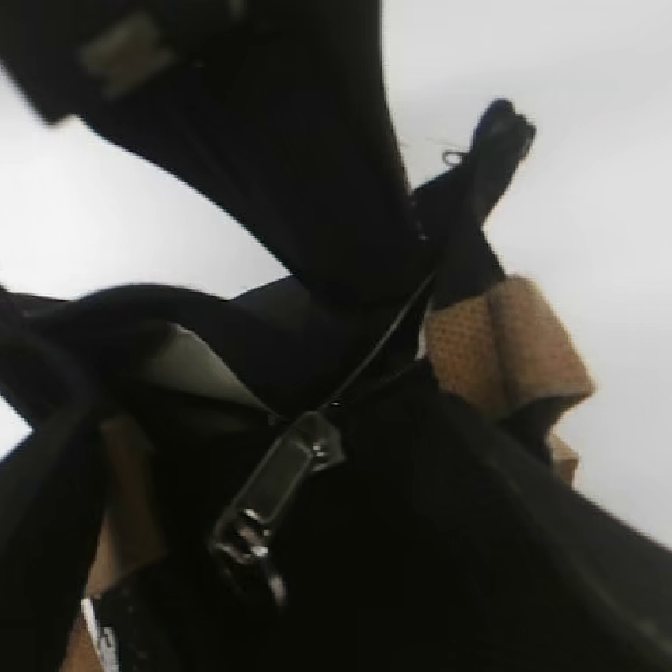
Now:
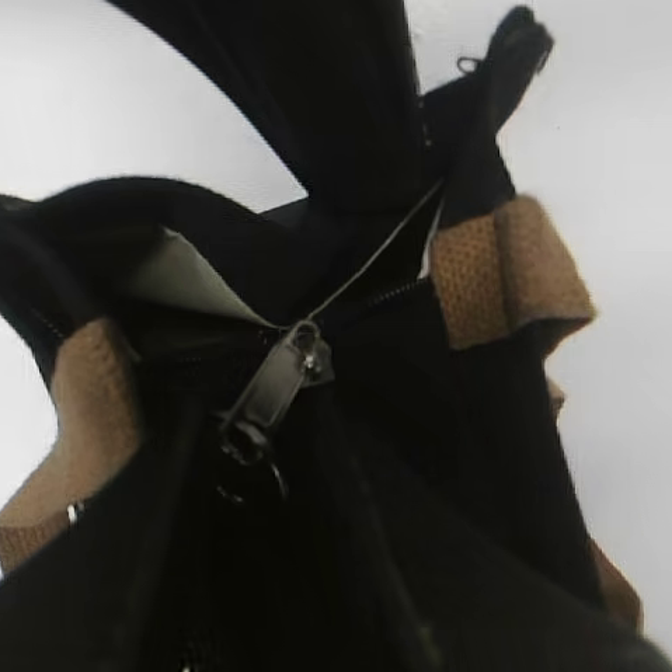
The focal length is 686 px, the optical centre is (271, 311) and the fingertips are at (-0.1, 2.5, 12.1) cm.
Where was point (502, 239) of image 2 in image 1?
[496, 319]
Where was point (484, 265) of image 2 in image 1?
[480, 345]
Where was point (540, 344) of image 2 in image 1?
[542, 420]
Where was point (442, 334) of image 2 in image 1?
[444, 414]
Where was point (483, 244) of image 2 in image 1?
[477, 325]
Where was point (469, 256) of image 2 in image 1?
[464, 336]
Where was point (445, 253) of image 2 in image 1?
[440, 333]
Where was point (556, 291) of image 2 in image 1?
[553, 368]
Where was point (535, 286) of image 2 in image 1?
[532, 366]
